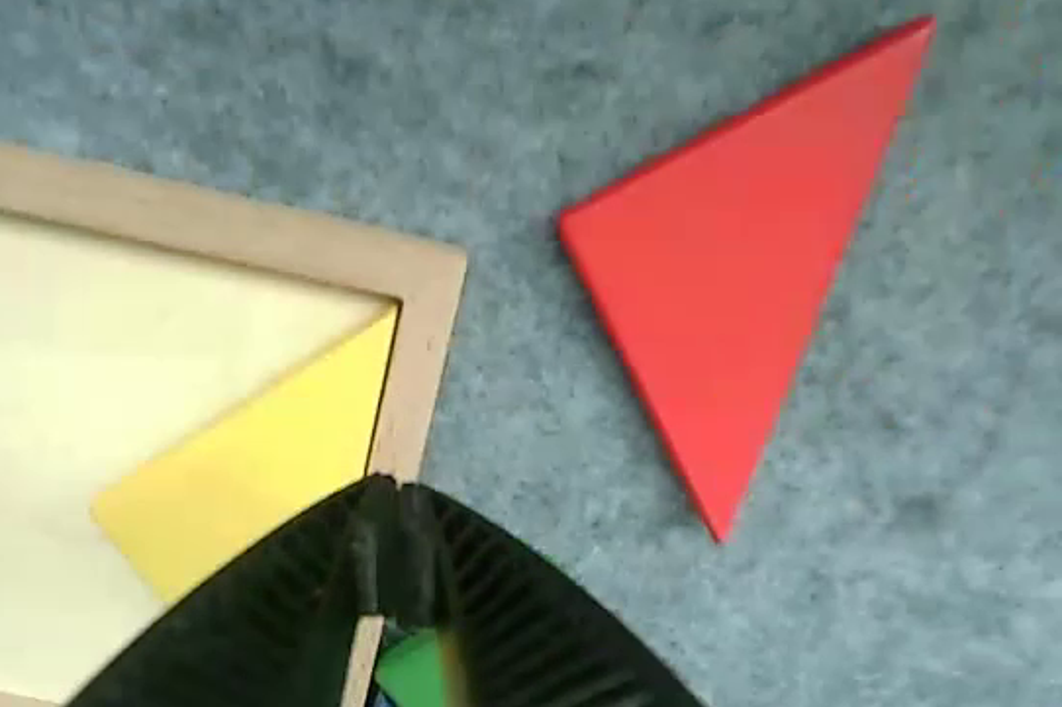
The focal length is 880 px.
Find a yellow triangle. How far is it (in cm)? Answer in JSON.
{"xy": [249, 461], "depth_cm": 16.2}
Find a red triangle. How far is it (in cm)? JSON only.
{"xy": [751, 247], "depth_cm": 14.9}
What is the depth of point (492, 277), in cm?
16.2
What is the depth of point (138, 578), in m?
0.176
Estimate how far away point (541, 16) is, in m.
0.149
